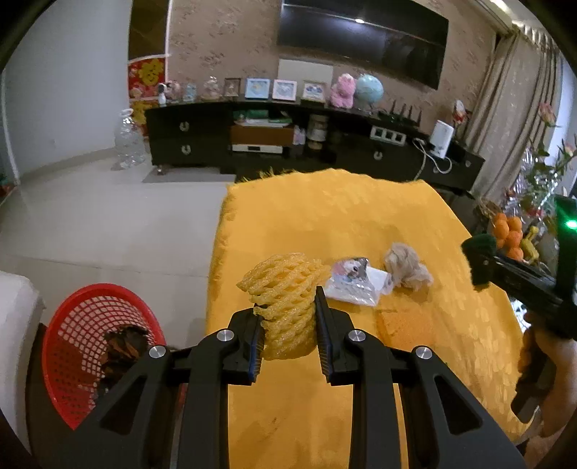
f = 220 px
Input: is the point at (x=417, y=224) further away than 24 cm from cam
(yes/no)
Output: yes
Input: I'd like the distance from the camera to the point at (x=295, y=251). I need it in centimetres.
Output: Looks like 31.9 cm.
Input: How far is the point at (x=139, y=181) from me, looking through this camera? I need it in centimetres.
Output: About 111.9 cm.
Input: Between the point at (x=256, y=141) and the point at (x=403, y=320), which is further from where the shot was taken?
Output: The point at (x=256, y=141) is further.
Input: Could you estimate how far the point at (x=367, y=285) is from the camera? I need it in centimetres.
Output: 25.2 cm.
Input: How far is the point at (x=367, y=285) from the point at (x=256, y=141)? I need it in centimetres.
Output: Around 112.8 cm.
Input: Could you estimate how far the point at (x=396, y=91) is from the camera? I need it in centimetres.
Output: Maybe 126.2 cm.
